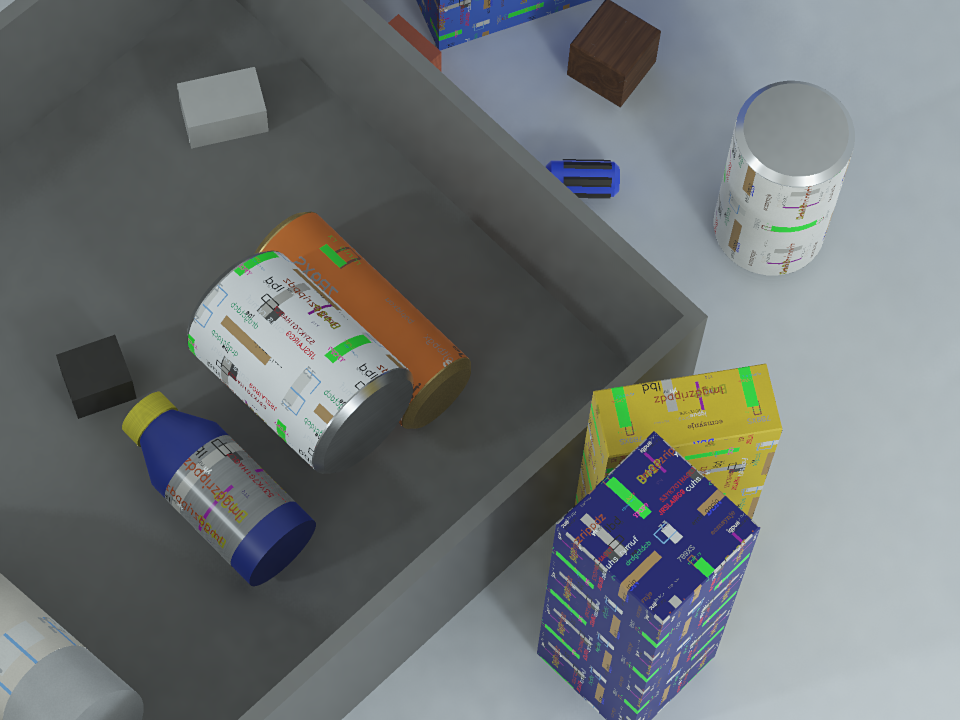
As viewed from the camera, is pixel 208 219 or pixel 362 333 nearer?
pixel 362 333

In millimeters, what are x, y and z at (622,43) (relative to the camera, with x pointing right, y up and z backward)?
(84, 187, -1578)

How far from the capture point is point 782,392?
1.534 m

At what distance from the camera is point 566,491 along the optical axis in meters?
1.464

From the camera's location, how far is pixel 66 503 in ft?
4.899

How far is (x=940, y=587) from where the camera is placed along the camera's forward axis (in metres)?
1.489

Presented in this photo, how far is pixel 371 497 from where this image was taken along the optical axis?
1.499m

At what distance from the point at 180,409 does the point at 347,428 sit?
0.456 feet

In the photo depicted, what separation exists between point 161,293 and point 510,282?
7.96 inches

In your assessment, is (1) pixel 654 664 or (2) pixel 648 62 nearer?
(1) pixel 654 664

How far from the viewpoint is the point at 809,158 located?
1457 mm

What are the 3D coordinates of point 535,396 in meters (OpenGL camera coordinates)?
(0.032, -0.021, -1.526)

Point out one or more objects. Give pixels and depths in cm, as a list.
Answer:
- screwdriver [587,176]: 156.3 cm
- can [783,177]: 145.3 cm

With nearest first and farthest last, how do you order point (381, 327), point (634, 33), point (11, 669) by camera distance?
point (11, 669), point (381, 327), point (634, 33)

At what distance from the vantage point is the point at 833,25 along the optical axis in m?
1.632

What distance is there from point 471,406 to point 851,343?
22.4cm

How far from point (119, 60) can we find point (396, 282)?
0.729ft

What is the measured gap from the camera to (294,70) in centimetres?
160.7
